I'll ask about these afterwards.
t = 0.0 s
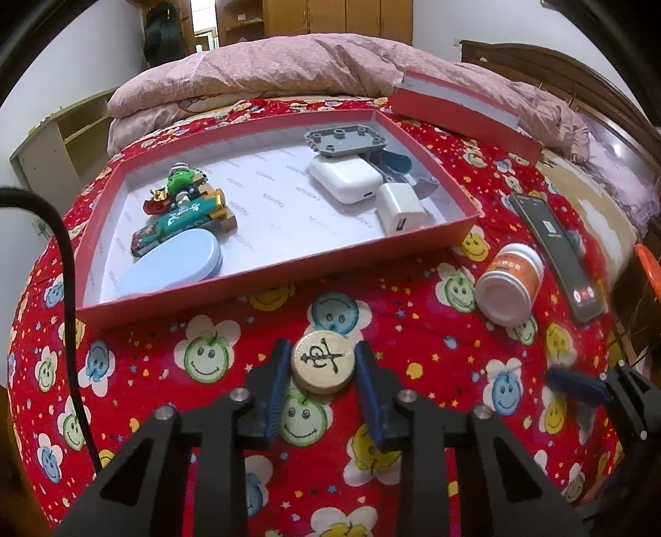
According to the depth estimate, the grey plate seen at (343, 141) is 19.3 cm from the camera.
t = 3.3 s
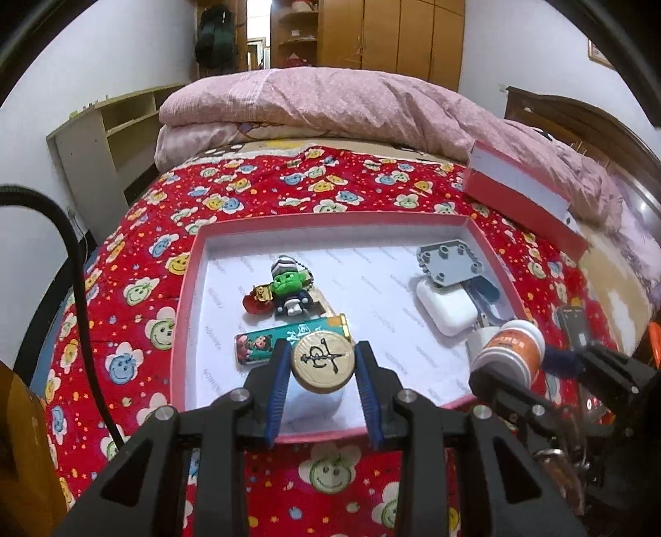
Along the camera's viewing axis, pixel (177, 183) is 38.3 cm out.
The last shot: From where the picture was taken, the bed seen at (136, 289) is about 19.6 cm away.
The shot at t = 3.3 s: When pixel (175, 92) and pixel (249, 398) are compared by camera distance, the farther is pixel (175, 92).
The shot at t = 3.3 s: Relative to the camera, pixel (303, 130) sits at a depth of 57.9 cm.
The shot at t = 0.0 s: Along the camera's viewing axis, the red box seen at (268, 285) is 13.6 cm out.
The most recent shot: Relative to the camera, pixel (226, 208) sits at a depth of 30.0 cm.
